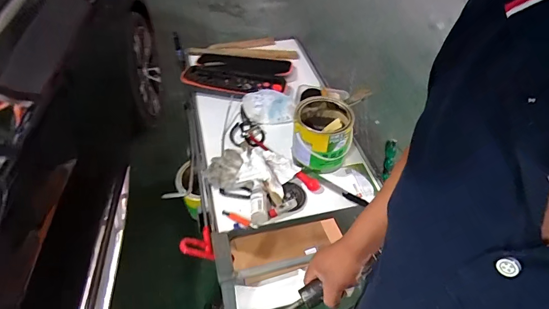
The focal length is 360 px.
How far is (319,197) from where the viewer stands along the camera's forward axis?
37.44 inches

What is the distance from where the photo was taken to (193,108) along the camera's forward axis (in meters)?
1.24

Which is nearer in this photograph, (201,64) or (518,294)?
(518,294)

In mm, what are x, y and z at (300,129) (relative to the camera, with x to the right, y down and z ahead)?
(67, -66, 928)

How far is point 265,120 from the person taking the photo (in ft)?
3.77

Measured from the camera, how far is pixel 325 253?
2.027 feet

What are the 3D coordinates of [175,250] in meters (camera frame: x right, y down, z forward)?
(-0.463, 0.449, 1.668)

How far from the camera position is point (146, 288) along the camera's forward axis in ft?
5.03

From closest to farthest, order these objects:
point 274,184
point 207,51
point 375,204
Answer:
point 375,204, point 274,184, point 207,51

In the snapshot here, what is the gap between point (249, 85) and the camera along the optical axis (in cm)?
122.3

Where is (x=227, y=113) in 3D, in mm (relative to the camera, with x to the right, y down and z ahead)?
(-157, -136, 1195)

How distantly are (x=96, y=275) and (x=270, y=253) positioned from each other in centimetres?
87.5

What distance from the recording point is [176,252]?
166.4 centimetres

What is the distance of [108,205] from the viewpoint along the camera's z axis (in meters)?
1.76

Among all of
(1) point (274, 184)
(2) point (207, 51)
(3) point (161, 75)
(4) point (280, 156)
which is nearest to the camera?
(1) point (274, 184)

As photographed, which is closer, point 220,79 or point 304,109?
point 304,109

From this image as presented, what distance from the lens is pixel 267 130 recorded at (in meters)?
1.14

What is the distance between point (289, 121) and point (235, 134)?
182 mm

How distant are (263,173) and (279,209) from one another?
0.11 meters

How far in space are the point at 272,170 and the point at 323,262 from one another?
40.1 centimetres

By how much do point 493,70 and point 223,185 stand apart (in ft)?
2.55

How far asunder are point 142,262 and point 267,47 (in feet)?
3.55

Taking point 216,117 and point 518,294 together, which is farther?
point 216,117
